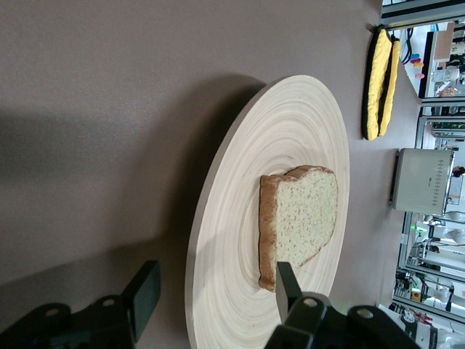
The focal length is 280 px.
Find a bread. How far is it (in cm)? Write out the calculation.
Position in the image: (298, 211)
Opposite edges: (298, 167), (298, 267)
Apparent size = 267 - 167 = 100 px
Real size ~ 11.3 cm
Depth = focal length * real size / apparent size = 280 * 11.3 / 100 = 31.6 cm
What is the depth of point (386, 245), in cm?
120.9
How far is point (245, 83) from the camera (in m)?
0.263
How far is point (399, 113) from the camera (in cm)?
105.7
